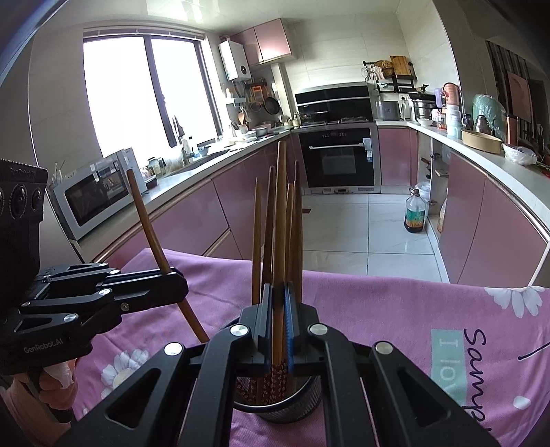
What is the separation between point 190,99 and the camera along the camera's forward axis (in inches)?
63.87

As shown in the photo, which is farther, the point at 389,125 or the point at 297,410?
the point at 389,125

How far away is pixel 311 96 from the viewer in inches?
82.17

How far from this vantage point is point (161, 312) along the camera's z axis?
315 millimetres

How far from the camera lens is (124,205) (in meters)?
0.733

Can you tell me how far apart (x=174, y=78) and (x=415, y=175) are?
2.501m

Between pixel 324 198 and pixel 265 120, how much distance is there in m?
1.247

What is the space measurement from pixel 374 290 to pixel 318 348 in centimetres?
21.8

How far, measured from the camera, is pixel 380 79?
1.695 meters

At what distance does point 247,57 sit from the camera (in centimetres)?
185.0

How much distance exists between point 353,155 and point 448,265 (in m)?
1.473

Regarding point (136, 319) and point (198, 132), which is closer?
point (136, 319)

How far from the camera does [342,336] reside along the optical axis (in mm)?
74

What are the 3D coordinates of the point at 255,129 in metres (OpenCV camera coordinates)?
(-0.229, -1.197, 2.101)

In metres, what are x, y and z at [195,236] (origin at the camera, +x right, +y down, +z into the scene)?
(-0.378, -0.008, 0.944)

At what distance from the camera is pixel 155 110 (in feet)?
4.197

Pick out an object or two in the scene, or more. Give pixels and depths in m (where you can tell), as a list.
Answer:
- oil bottle [415,214]: 1.343 m
- oven [338,162]: 2.069 m
- black mesh utensil cup [278,405]
- microwave [92,195]

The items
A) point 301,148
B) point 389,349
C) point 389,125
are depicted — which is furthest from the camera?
point 301,148
